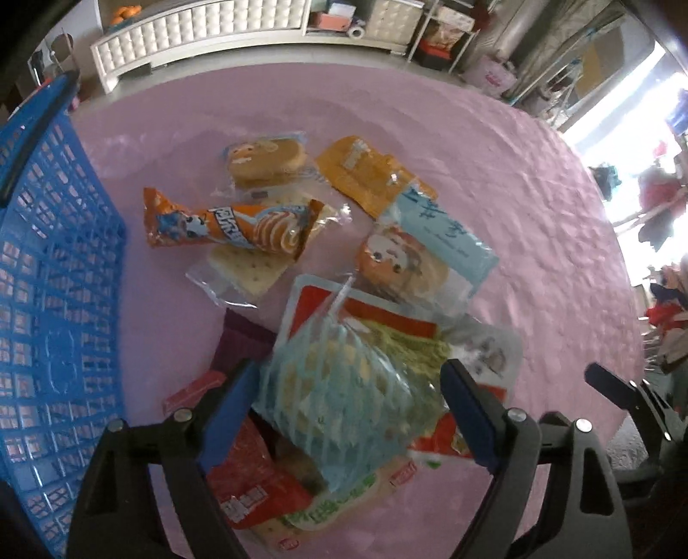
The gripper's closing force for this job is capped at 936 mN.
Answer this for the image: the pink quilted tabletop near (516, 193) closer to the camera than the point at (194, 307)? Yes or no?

No.

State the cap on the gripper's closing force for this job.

The closing force is capped at 936 mN.

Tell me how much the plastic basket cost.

I can't tell what the basket cost from a photo.

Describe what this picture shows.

A black gripper is over a pile of packaged snacks on a pink-covered table, with a blue plastic basket on the left.

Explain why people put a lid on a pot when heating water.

A lid keeps heat and steam in, so the water boils sooner.

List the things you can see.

Packaged snacks, a blue basket, a pink-covered table, black gripper fingers

